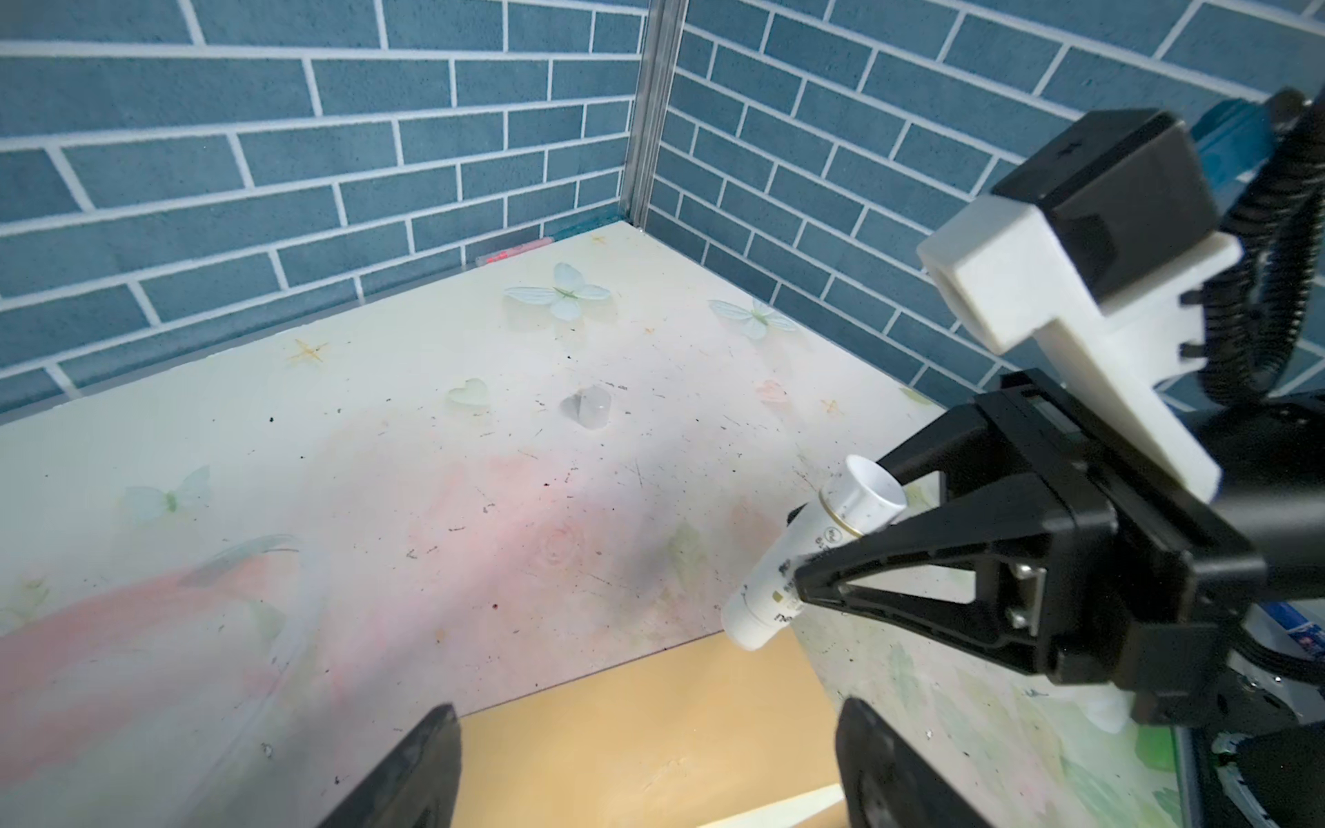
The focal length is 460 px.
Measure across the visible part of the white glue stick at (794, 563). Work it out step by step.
Real size ≈ 9.7 cm
Edges: (726, 632), (886, 472)
Apparent size = √((886 - 726)² + (632 - 472)²) = 226 px
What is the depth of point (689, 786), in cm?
24.8
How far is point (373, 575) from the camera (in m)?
0.29
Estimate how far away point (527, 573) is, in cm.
30.8
